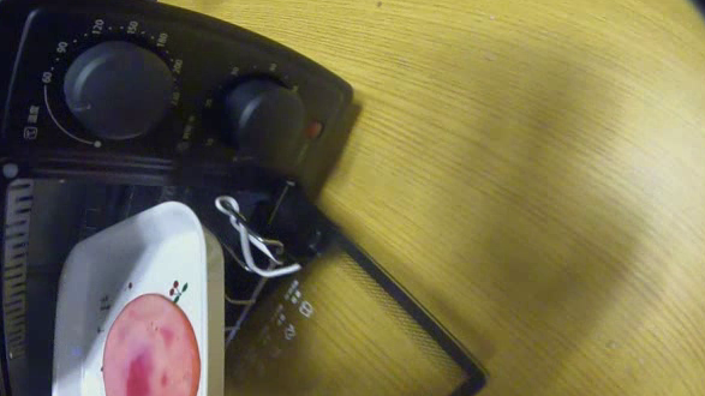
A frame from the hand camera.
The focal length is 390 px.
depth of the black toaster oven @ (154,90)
11.5 centimetres
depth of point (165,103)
12.2 centimetres
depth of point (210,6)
34.2 centimetres
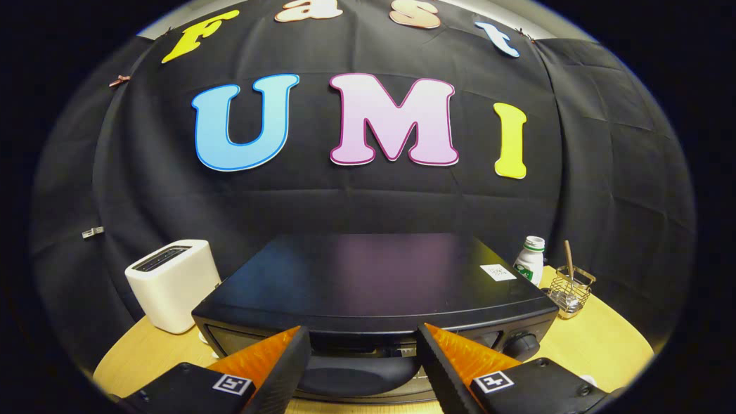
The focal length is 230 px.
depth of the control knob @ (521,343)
12.5 centimetres
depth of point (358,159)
58.8 centimetres
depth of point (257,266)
22.4 centimetres
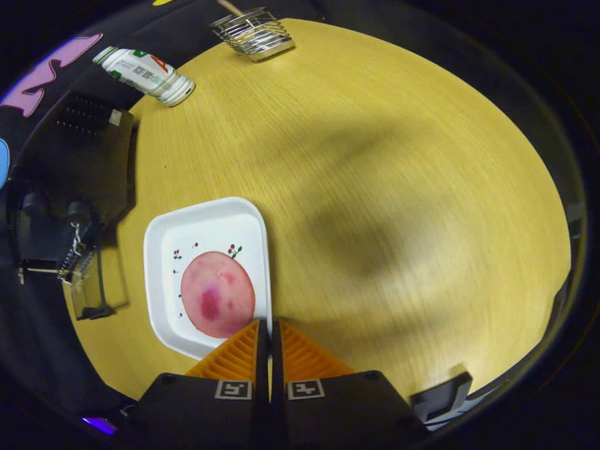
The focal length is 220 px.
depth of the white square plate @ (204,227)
18.7 centimetres
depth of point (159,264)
19.3 centimetres
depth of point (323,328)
14.7 centimetres
